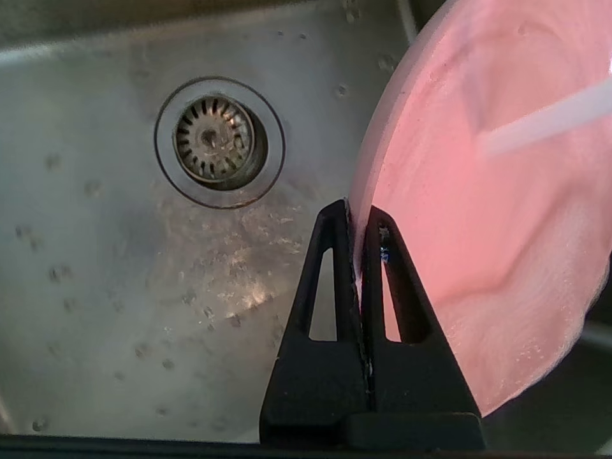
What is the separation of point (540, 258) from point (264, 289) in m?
0.24

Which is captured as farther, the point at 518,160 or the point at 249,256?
the point at 249,256

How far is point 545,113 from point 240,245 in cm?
25.8

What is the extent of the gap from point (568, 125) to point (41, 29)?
32.5cm

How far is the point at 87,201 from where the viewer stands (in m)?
0.31

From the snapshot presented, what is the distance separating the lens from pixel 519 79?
0.18 m

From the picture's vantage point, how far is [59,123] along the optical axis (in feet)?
0.99

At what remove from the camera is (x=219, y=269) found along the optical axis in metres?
0.36

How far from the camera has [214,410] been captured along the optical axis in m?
0.37

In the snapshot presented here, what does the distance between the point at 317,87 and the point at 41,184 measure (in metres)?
0.24

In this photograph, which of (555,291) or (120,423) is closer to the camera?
(555,291)

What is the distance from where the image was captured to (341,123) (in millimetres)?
405

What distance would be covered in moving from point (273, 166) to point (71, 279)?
18.8 centimetres

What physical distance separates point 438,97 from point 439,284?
0.09m

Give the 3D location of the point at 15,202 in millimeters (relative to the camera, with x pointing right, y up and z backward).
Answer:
(-206, 19, -292)

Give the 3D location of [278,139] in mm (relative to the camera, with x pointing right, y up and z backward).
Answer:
(-25, 82, -379)

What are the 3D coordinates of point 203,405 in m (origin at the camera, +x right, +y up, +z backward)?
(-0.091, -0.156, -0.364)

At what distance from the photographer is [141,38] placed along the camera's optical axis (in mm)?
322

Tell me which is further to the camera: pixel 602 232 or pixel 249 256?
pixel 249 256

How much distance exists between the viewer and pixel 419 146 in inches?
6.68

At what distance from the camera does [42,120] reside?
297mm
